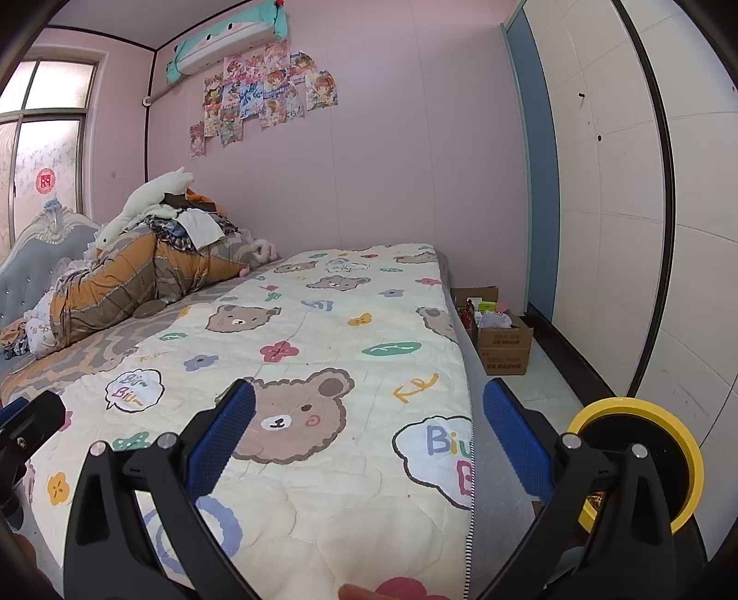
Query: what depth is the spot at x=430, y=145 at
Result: 1.49 meters
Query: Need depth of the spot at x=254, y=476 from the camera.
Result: 0.26 meters
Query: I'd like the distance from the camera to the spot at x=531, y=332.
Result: 1.20 meters
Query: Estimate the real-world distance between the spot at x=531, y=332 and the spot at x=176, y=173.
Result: 2.20 meters
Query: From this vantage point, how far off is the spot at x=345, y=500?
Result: 0.22 meters
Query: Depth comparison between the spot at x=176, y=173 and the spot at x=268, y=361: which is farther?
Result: the spot at x=176, y=173
